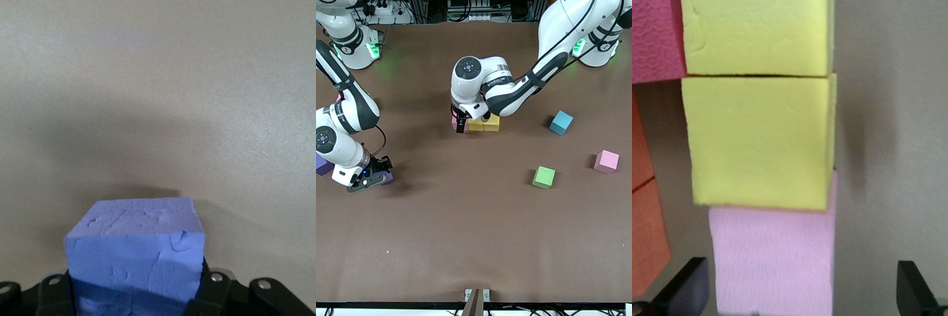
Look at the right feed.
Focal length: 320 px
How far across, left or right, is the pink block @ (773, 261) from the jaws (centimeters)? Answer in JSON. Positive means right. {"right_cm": -1.6}
